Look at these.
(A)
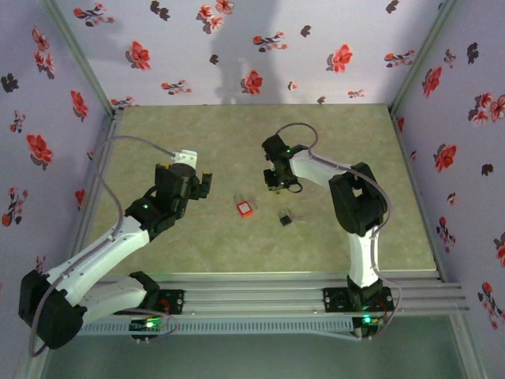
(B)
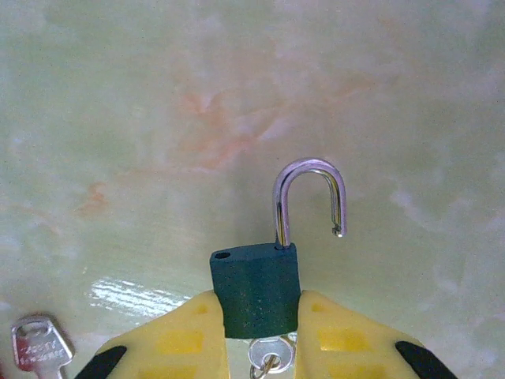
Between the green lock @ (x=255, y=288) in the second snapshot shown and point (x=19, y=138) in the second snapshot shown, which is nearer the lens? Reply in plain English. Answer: It looks like the green lock @ (x=255, y=288) in the second snapshot shown is nearer.
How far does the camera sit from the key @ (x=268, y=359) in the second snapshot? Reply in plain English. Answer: 9.2cm, roughly.
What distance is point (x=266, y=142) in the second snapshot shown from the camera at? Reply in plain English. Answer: That's 10.3cm.
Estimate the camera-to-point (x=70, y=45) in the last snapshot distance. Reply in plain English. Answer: Close to 10.3cm.
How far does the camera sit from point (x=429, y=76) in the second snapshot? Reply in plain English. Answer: Depth: 9.6cm.
